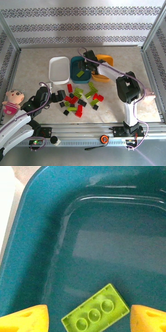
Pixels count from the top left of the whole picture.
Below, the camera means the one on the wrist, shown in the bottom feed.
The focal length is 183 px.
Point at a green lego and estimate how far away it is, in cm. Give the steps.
Pixel: (95, 321)
Edges: (84, 302), (104, 330)
Size in the image = sqrt((104 - 84)**2 + (330 - 302)**2) = 34 px
Real size ~ 3.2 cm
Depth = focal length * real size / size in the image = 183 * 3.2 / 34 = 17.2 cm
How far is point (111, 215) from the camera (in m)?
0.206
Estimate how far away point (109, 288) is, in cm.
17.7
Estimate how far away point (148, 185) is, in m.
0.177
